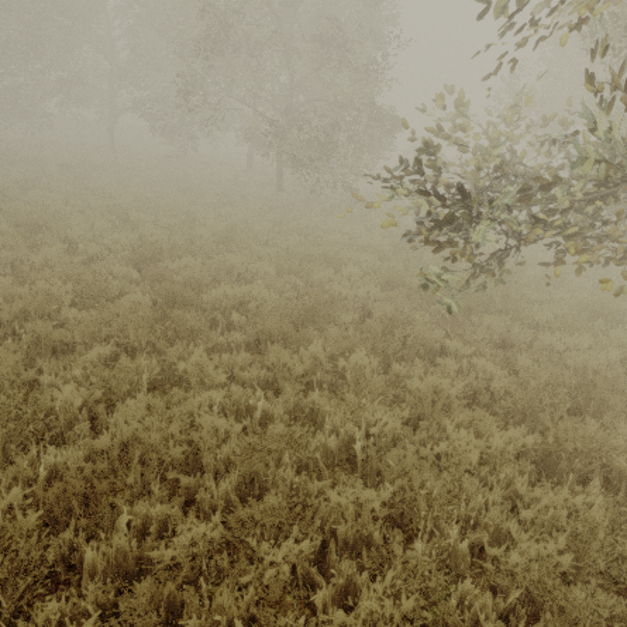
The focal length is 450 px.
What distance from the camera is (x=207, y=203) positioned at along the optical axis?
15.7 meters

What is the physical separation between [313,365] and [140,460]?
2367 millimetres

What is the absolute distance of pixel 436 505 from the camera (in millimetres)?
3465

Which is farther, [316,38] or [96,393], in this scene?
[316,38]

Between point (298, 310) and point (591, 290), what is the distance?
7.33m

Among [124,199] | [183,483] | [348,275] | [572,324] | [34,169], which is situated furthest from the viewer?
[34,169]

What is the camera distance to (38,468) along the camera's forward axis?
416cm

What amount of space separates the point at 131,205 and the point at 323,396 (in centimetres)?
1103

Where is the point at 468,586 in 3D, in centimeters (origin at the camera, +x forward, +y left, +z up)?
(302, -109, -190)

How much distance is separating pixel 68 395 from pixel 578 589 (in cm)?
457

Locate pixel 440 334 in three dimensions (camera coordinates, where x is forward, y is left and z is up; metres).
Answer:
(6.99, -2.04, -0.33)

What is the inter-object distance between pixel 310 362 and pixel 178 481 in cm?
200

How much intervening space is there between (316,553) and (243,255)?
7.26m

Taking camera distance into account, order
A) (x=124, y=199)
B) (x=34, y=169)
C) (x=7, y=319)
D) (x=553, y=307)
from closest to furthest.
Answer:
(x=7, y=319)
(x=553, y=307)
(x=124, y=199)
(x=34, y=169)

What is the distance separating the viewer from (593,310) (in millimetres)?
8446

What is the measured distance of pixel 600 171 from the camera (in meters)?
3.80

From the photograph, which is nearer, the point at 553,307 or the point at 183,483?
the point at 183,483

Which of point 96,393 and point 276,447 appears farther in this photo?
point 96,393

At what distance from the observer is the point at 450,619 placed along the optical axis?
2925 millimetres

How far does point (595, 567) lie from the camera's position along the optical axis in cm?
311

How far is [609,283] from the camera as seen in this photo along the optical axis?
416cm

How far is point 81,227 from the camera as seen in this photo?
11299 mm

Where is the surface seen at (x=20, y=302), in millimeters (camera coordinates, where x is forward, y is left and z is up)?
(6263, 3710, 148)
